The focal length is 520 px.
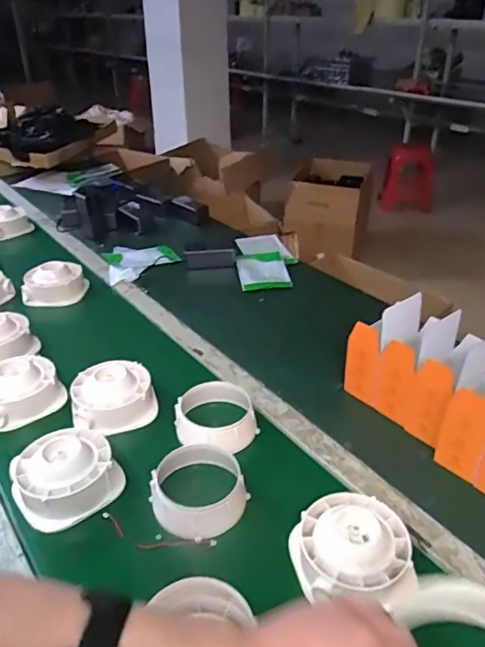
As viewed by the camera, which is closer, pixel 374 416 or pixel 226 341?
pixel 374 416

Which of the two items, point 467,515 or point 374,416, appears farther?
point 374,416

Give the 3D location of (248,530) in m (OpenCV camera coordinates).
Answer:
(0.010, 0.324, 0.813)

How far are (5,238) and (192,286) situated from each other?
63.2 centimetres

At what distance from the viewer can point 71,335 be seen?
3.632 feet

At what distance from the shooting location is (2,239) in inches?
58.46

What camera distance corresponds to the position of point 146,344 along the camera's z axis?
3.434 ft

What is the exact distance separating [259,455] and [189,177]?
2.309 metres

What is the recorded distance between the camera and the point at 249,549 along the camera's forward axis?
80.8cm

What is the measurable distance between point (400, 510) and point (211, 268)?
75.4 cm

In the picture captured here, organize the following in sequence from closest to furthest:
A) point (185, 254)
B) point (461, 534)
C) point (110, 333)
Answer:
point (461, 534) < point (110, 333) < point (185, 254)

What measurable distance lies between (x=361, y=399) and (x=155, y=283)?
1.938 ft

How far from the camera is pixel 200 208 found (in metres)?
1.534

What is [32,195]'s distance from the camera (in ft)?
5.905

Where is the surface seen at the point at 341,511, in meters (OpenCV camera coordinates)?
(0.122, 0.232, 0.642)

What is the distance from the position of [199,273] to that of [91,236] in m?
0.413

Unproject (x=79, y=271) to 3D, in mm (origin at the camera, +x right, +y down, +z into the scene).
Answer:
(-384, -124, 1225)

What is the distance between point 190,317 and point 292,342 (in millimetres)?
248

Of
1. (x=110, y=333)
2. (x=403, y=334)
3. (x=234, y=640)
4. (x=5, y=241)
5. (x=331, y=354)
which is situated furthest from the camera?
(x=5, y=241)

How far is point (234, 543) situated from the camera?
0.811m

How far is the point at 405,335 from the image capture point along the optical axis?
2.658ft

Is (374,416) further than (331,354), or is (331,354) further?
(331,354)

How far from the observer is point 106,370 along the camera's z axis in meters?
0.863
